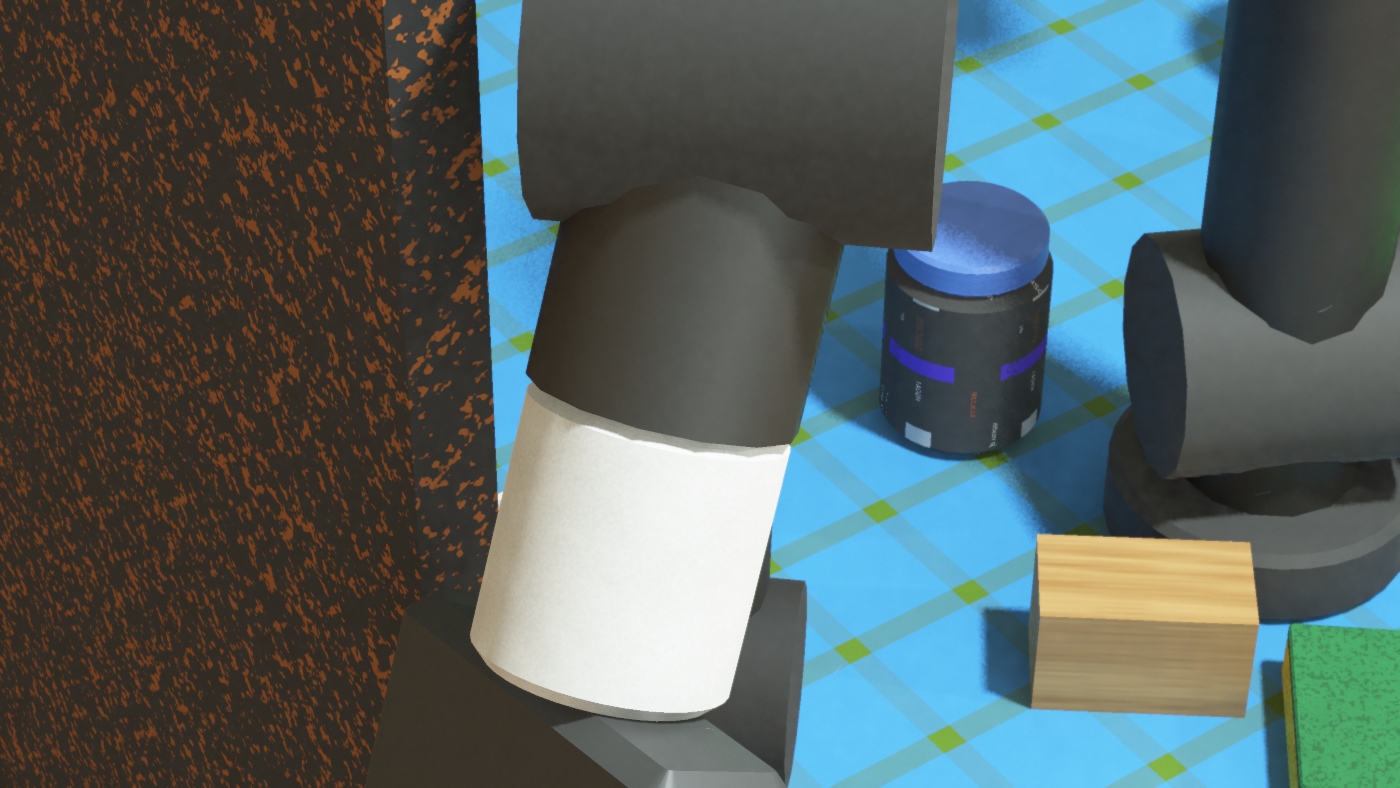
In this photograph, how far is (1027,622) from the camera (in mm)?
1321

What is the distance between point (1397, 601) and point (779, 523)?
0.252 meters

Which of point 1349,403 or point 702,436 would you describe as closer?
point 702,436

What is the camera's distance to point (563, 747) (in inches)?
24.52

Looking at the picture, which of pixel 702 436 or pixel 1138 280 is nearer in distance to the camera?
pixel 702 436

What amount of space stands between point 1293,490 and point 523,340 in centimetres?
35.2

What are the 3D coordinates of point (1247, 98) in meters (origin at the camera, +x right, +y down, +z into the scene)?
(0.201, -0.108, 1.213)

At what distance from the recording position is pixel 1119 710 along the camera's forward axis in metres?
1.281

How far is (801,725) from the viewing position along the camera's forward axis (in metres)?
1.276

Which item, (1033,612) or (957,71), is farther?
(957,71)

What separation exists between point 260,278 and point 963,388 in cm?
68.3

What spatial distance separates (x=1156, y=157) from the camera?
1.569 m

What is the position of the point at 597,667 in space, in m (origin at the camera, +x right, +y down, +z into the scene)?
(-0.019, 0.051, 0.620)

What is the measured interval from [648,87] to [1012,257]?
2.502ft

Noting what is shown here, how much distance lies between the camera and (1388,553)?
1.319 metres

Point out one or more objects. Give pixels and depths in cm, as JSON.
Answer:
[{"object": "block", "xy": [1142, 626], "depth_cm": 125.2}]

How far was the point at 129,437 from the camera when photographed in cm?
83.8

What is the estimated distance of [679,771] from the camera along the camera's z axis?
1.981 feet
